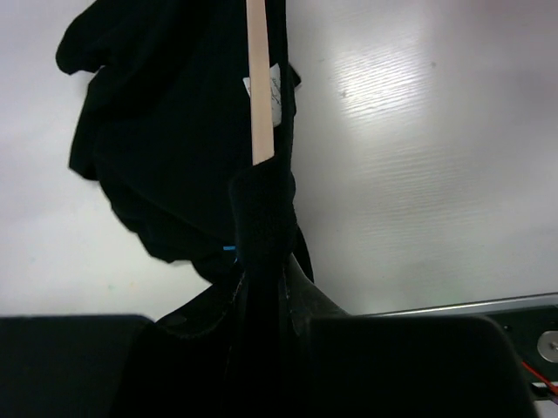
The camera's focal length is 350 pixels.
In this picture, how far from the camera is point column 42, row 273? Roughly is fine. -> Around 49 centimetres.
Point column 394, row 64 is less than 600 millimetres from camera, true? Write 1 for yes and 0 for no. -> 1
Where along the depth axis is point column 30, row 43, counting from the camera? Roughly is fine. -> Close to 48 centimetres.
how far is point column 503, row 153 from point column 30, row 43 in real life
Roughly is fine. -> 62 centimetres or so.
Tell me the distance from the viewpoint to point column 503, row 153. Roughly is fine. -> It's 33 centimetres away.
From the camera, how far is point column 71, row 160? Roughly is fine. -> Roughly 43 centimetres from the viewpoint.
